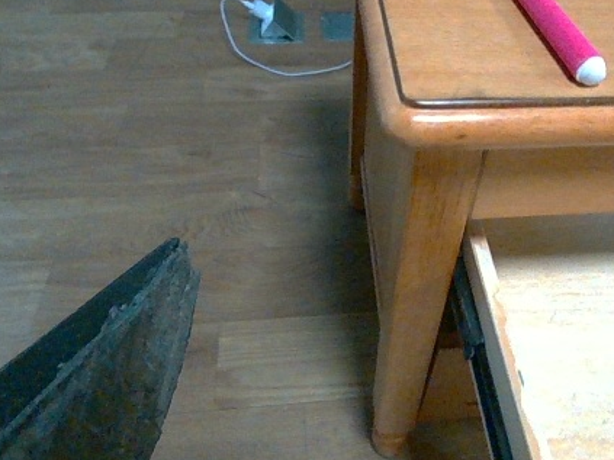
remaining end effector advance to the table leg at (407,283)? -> Around 206 millimetres to go.
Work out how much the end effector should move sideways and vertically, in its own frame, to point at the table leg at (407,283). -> It's 16 millimetres right and 196 millimetres down in the gripper's frame.
